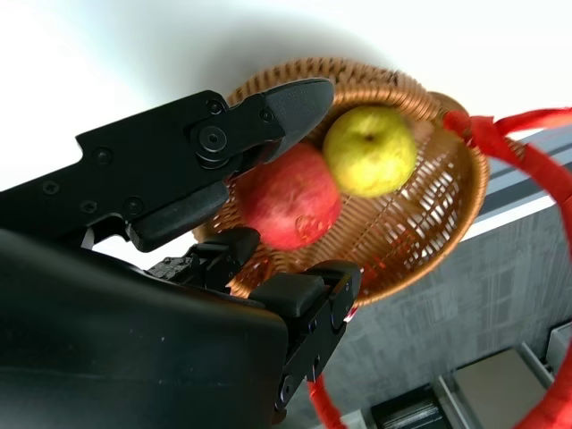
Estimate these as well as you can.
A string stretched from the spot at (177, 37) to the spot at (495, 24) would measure 23.4 centimeters.
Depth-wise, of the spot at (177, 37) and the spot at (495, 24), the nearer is the spot at (177, 37).
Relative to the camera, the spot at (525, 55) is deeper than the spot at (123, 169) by 21.6 centimeters.
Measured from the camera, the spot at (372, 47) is 25.5 centimeters away.
